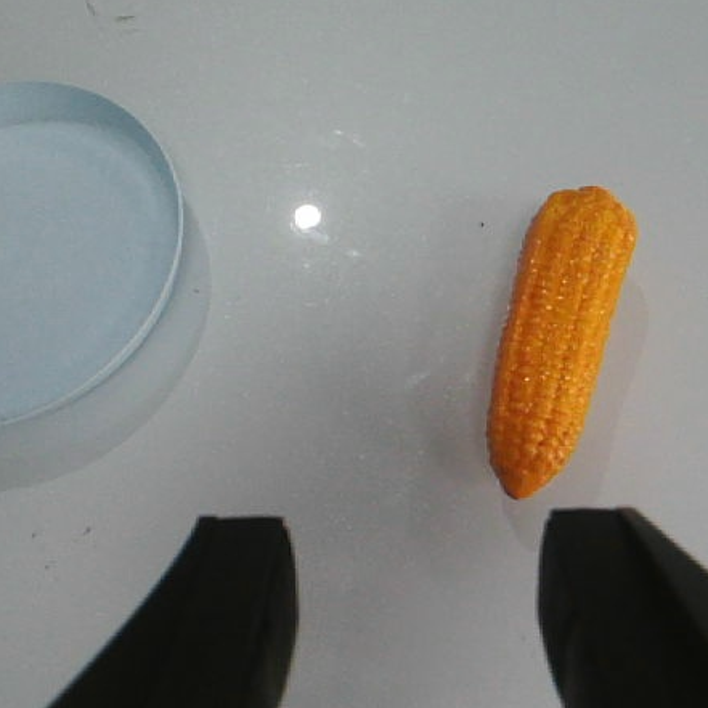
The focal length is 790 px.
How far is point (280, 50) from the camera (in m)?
0.426
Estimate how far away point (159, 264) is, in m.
0.384
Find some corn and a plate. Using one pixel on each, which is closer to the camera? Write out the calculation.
Corn: at (581, 238), depth: about 32.6 cm
Plate: at (39, 206), depth: about 40.0 cm
Compare the depths: 32.6 < 40.0
Answer: corn
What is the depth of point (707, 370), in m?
0.347
